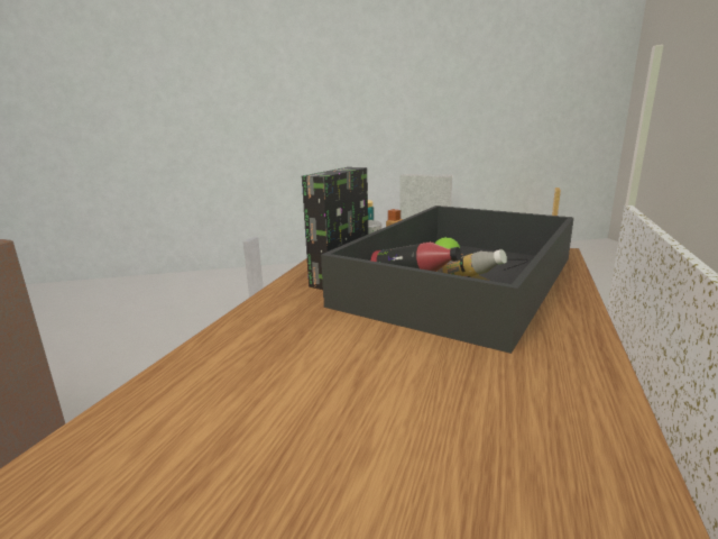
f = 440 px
What's the z-distance of the box seen at (x=333, y=213) from the camera? 102.3 centimeters
Identify the one closer to the camera: the spot at (x=534, y=313) or the spot at (x=378, y=244). The spot at (x=534, y=313)
How far away does the bottle seen at (x=419, y=256) sit from the point where this was shot? 95.2 centimeters
Is the spot at (x=401, y=248) nearer the camera than the spot at (x=443, y=277), or is it the reverse? The spot at (x=443, y=277)
Report the depth value at the spot at (x=603, y=438). 55.9 centimeters
What's the depth of the spot at (x=489, y=228) in this frame? 131.8 centimeters
From the viewpoint of this shot, is the spot at (x=119, y=493) under 80 centimeters away? (yes/no) Yes
